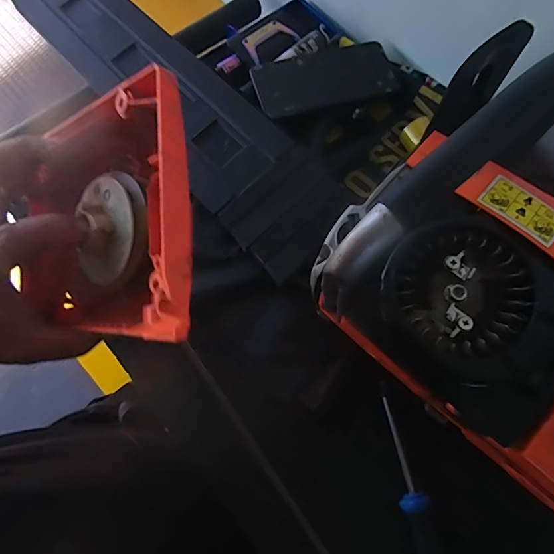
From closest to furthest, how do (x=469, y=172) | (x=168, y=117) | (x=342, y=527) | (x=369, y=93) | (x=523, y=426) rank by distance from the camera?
(x=168, y=117), (x=469, y=172), (x=523, y=426), (x=342, y=527), (x=369, y=93)

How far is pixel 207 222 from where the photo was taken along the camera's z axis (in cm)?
45.4

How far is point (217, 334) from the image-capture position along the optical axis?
0.433 metres

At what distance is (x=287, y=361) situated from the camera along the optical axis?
42.5cm

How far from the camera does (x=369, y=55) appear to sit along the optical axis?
51.6 centimetres

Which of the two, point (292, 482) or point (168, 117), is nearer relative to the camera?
point (168, 117)

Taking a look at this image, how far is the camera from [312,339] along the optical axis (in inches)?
16.71

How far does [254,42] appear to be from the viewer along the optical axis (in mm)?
524

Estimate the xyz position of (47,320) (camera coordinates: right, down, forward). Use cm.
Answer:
(-15.8, 3.0, 29.4)

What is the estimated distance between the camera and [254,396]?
0.421m

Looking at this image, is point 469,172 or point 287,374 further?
point 287,374

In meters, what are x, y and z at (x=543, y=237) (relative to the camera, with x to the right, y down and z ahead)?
(0.192, -0.028, 0.308)

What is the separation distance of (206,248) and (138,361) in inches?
5.16

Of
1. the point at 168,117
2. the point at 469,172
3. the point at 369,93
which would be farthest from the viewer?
the point at 369,93

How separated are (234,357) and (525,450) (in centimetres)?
25.7

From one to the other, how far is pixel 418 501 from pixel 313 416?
11.5 cm

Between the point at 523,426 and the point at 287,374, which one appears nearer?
the point at 523,426

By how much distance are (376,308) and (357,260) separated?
77mm

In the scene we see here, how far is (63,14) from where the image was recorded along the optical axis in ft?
1.784

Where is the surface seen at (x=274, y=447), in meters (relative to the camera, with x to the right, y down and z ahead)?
(-0.003, 0.161, 0.405)

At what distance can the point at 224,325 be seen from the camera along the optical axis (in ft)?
1.426

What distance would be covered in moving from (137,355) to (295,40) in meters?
0.419

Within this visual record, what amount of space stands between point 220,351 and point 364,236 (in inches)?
9.45
